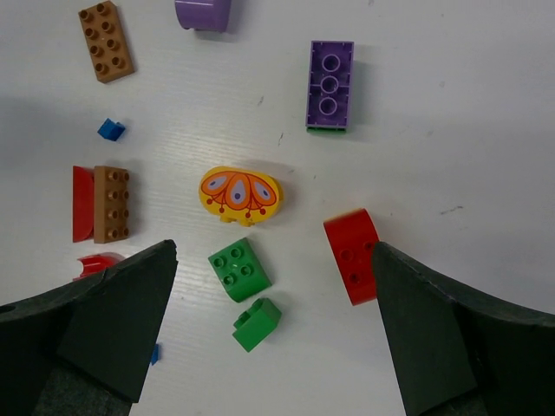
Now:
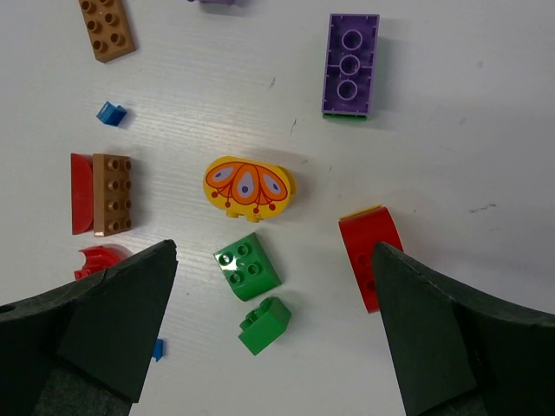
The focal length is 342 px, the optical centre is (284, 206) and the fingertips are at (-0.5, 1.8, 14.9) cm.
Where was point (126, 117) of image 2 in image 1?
[124, 132]
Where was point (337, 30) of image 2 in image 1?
[318, 55]
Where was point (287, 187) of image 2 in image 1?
[276, 193]
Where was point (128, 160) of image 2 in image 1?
[127, 172]
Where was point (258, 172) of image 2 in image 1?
[250, 180]
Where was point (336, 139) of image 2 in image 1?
[319, 151]
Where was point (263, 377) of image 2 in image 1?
[255, 375]
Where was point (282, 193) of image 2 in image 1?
[271, 199]
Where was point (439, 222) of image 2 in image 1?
[413, 223]
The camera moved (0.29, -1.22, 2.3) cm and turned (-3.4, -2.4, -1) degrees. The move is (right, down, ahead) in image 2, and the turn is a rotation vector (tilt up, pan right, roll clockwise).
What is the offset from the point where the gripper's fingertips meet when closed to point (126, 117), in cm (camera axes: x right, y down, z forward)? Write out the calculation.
In image 1: (124, 132)
Lens distortion: small, but there's too little parallax to triangulate reliably
Depth ≈ 28.1 cm
Right of the camera = (x − centre x) × depth / focal length = (126 − 284) × 28.1 / 342 = -13.0 cm
Down from the camera = (y − centre y) × depth / focal length = (117 − 206) × 28.1 / 342 = -7.3 cm
From the fingertips = (right, down, depth) − fingertips = (-13.0, -7.3, 28.1) − (-0.5, 1.8, 14.9) = (-12.5, -9.1, 13.2) cm
Would the fingertips close on that exact spot? no
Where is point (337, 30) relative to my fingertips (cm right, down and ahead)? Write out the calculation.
In image 1: (318, 55)
Lens distortion: small
Corrected for the turn = (318, 55) rotated by (3.4, 2.4, 1) degrees = (337, 30)
Parallax in x = 337 − 337 = 0 px, too small to triangulate
Depth ≈ 22.1 cm
Right of the camera = (x − centre x) × depth / focal length = (337 − 284) × 22.1 / 342 = 3.4 cm
Down from the camera = (y − centre y) × depth / focal length = (30 − 206) × 22.1 / 342 = -11.4 cm
From the fingertips = (right, down, depth) − fingertips = (3.4, -11.4, 22.1) − (-0.5, 1.8, 14.9) = (3.9, -13.2, 7.2) cm
Would the fingertips close on that exact spot? no
